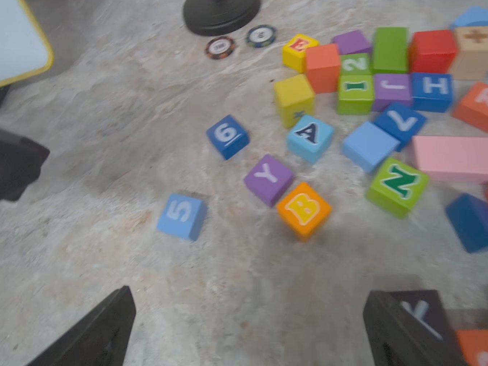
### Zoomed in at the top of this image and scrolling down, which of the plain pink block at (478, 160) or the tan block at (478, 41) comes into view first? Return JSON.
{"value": "the tan block"}

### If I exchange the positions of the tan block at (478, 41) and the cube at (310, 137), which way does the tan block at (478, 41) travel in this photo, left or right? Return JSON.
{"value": "left"}

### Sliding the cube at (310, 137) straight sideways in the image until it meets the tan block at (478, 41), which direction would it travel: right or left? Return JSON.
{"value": "right"}

